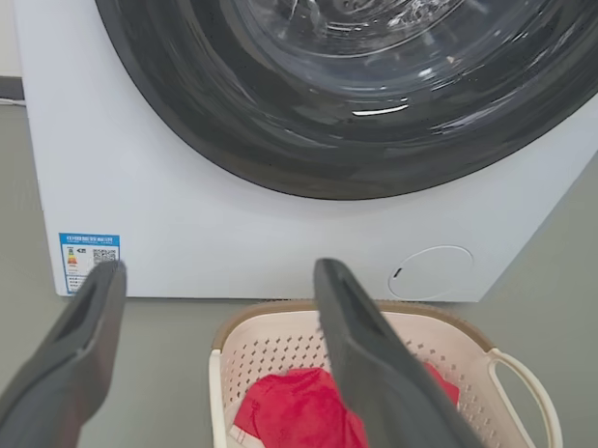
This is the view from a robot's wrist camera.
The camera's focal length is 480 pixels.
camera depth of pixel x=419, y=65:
457 millimetres
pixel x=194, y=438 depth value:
518 millimetres
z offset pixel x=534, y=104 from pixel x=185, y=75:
100 millimetres
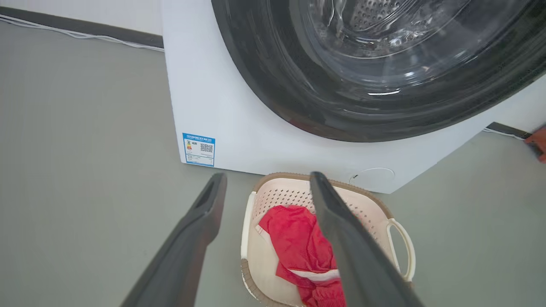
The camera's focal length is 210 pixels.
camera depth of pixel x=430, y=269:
524 millimetres
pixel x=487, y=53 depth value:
299 millimetres
